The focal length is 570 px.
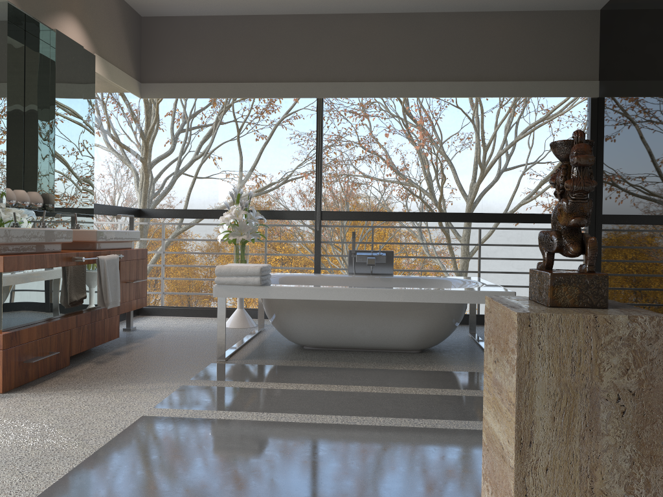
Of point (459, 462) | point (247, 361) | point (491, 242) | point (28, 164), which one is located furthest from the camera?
point (491, 242)

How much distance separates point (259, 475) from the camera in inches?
78.8

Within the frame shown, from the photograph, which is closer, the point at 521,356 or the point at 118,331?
the point at 521,356

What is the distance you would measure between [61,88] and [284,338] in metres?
2.54

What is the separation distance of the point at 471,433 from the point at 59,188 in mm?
3393

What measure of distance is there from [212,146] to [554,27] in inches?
178

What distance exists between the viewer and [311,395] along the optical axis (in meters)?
3.01

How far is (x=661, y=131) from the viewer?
13.7 feet

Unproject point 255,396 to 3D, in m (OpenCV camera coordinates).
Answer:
(-0.39, 0.80, 2.98)

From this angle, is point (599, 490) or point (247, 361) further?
point (247, 361)

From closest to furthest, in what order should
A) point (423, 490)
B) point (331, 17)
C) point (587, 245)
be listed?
point (587, 245), point (423, 490), point (331, 17)

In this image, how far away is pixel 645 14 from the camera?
447cm

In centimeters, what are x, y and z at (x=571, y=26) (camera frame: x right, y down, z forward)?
(226, -203, 541)

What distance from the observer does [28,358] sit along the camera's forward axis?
3.16 meters

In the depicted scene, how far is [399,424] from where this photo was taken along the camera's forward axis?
257cm

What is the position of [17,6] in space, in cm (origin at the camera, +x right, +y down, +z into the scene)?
(-206, -155, 378)

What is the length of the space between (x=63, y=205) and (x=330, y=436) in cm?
297

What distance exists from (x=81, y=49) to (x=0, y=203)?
1594 millimetres

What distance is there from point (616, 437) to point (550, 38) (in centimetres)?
514

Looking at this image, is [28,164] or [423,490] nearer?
[423,490]

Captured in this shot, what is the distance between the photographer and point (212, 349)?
418 centimetres

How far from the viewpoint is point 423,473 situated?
204cm

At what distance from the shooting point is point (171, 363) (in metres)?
3.70
